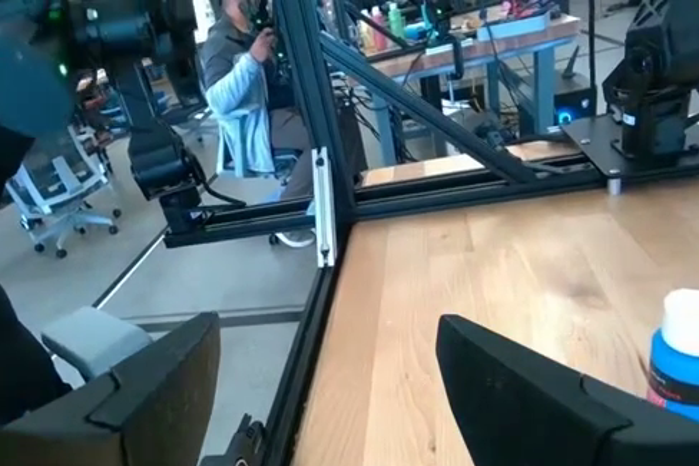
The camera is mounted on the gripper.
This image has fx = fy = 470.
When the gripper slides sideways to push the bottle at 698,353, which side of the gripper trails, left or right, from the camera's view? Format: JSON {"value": "left"}
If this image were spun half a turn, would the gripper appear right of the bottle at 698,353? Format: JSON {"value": "yes"}
